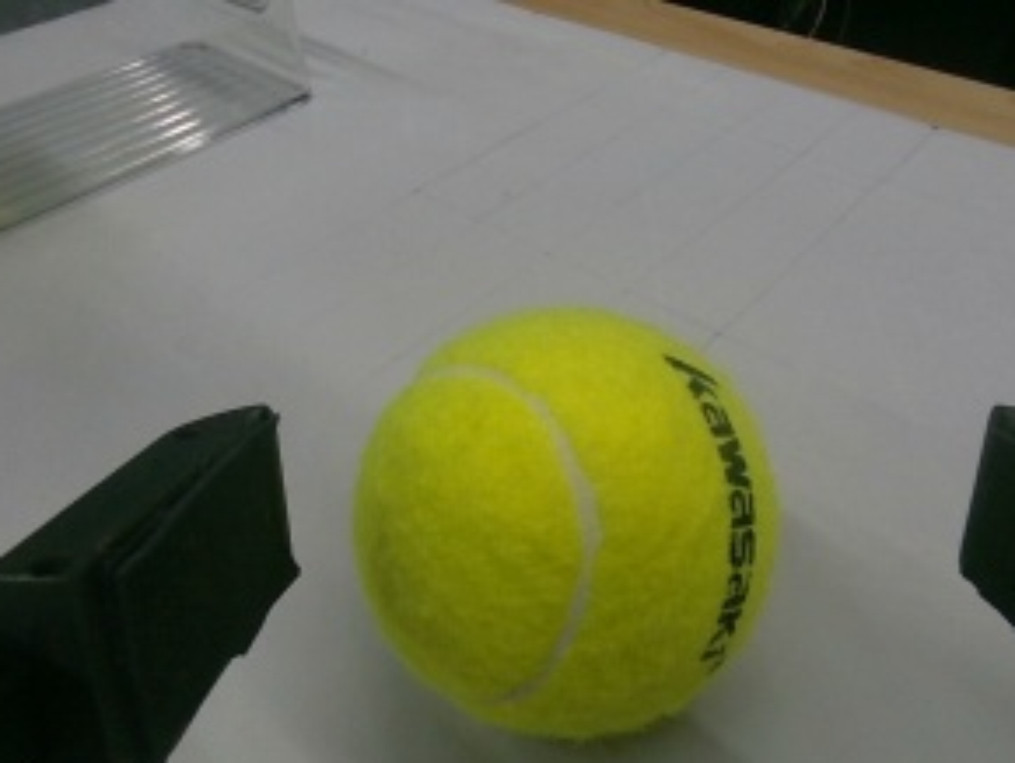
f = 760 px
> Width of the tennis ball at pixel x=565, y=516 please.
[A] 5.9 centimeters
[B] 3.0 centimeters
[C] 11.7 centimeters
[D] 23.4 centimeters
A
